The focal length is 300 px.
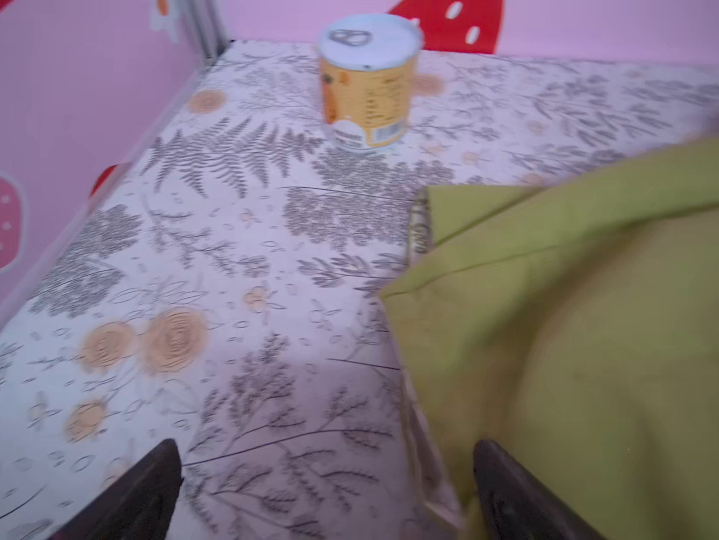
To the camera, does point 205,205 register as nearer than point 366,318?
No

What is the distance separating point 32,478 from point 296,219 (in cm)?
19.3

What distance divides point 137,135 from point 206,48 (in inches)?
6.05

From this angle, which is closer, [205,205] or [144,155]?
[205,205]

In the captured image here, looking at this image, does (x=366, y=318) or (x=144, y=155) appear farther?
(x=144, y=155)

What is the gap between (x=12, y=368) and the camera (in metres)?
0.15

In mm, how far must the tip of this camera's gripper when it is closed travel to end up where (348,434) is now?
57

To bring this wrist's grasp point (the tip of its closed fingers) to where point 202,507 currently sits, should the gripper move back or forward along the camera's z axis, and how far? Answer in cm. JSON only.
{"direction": "back", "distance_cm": 2.3}

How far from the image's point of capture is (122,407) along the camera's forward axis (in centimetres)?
14.7

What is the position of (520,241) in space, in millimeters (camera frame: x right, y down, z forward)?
(87, -14, 176)

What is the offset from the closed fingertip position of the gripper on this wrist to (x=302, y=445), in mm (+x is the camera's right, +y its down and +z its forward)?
(-18, 25, 50)

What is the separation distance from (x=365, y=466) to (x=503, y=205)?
15.8 centimetres

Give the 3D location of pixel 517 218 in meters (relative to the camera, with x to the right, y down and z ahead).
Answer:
(0.085, -0.026, 0.176)

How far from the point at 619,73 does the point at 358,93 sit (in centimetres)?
26.4

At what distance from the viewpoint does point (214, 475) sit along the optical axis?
7.5 cm

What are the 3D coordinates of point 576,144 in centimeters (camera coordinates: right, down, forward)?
(16.9, -9.1, 26.0)

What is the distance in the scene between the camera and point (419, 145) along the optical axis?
26.0cm

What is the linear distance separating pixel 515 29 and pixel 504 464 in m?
0.42

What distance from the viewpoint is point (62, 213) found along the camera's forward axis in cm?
25.2

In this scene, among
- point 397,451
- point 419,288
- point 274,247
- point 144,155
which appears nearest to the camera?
point 397,451

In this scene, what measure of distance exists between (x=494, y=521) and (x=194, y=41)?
51.8 cm

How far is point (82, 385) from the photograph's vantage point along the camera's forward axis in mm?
151

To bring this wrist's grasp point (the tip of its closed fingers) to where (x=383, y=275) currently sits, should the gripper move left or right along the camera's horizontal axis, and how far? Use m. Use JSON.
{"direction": "right", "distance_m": 0.024}

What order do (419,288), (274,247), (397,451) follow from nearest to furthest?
(397,451) < (419,288) < (274,247)

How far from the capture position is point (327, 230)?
0.694ft

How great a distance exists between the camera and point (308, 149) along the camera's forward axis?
257 mm

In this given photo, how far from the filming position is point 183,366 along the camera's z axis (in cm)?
15.9
